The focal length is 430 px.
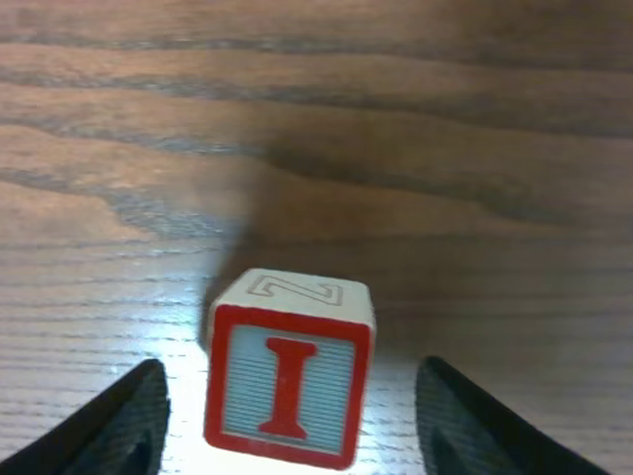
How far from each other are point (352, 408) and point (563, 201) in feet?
0.218

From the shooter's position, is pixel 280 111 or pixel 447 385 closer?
pixel 447 385

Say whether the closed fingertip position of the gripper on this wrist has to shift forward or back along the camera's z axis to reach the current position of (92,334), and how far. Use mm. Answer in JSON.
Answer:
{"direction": "forward", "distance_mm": 18}

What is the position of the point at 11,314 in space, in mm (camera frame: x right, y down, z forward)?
(-86, 22, 113)

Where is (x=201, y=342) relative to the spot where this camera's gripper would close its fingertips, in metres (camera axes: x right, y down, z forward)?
(-0.023, -0.007, 0.016)

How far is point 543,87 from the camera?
0.097m

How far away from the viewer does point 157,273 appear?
0.109 metres

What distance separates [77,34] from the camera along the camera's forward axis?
0.102 meters

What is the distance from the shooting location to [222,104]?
10.2cm

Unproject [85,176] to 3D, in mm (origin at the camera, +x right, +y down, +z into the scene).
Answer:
(-60, -16, 107)

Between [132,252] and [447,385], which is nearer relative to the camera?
[447,385]

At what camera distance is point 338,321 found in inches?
3.04

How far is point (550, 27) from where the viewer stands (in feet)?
0.313

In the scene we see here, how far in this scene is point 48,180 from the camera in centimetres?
10.7

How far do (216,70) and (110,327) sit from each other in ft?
0.239

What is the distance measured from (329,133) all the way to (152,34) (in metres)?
0.050

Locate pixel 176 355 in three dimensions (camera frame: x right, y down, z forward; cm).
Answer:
(-3.7, 3.1, 11.1)

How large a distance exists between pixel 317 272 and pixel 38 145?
80mm

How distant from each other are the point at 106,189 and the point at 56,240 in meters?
0.021

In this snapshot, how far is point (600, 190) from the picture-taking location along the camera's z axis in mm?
99

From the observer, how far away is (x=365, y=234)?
0.104 metres

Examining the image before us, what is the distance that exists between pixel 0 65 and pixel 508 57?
0.409 feet

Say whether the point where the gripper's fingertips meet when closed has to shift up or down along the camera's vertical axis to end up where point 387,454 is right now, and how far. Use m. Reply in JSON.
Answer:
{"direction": "down", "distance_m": 0.021}

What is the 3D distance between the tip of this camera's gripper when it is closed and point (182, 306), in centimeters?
3.6

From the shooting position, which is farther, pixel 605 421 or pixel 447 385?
pixel 605 421
